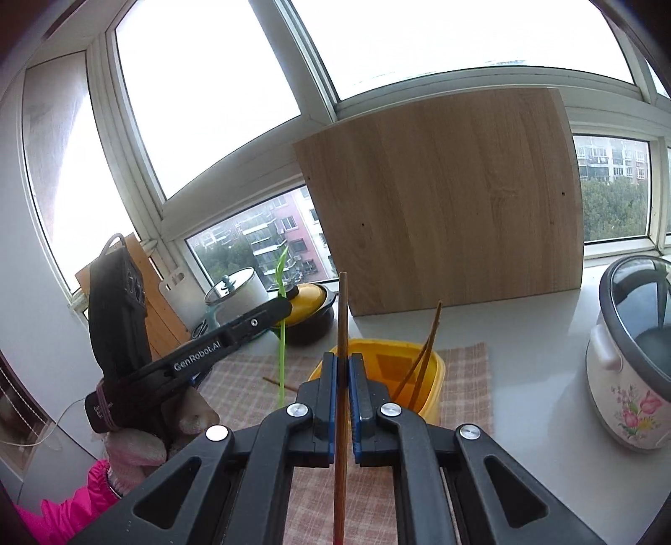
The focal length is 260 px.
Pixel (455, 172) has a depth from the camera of 388 mm.
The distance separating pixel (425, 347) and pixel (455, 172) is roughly 320 mm.
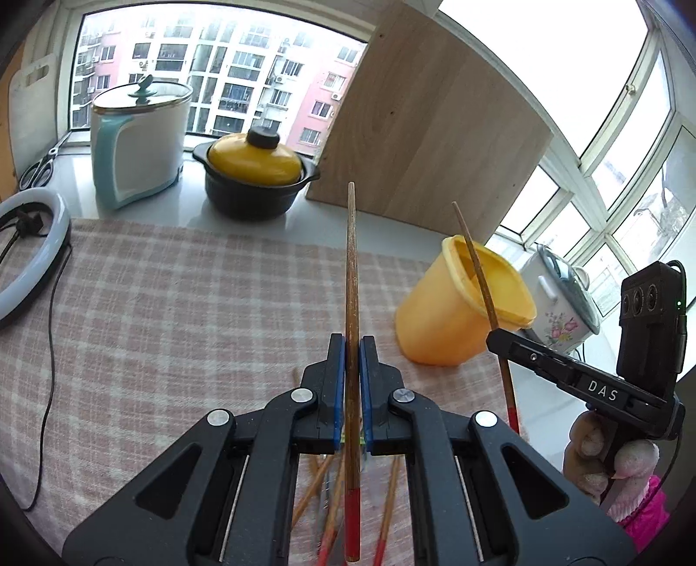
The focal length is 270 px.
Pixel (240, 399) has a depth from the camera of 218 mm.
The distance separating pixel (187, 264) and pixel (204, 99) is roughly 365 mm.
